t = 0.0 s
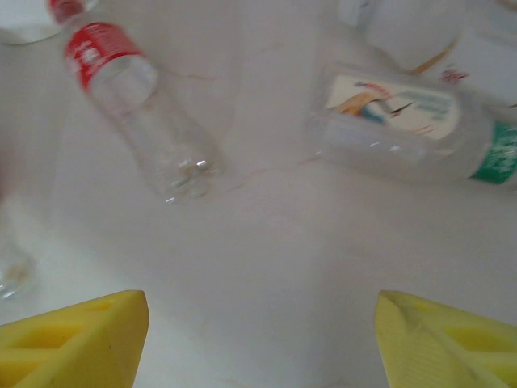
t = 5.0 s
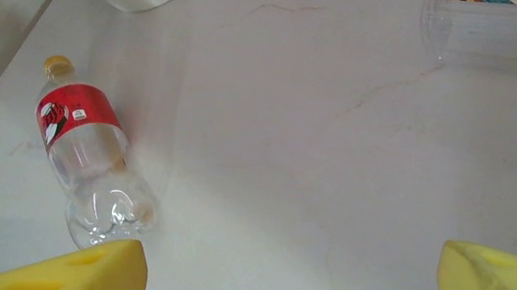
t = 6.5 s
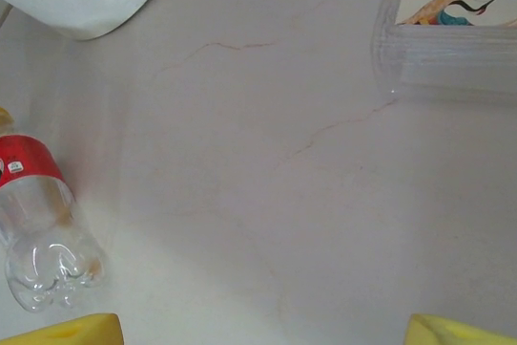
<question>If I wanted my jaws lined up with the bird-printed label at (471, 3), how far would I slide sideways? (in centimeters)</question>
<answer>Right by 11.0 cm</answer>
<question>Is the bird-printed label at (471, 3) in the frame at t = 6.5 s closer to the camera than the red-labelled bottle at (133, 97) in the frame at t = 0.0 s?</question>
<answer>Yes</answer>
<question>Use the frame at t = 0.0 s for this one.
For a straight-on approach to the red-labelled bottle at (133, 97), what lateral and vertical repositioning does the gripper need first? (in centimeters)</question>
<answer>Left by 10.3 cm, then up by 2.7 cm</answer>
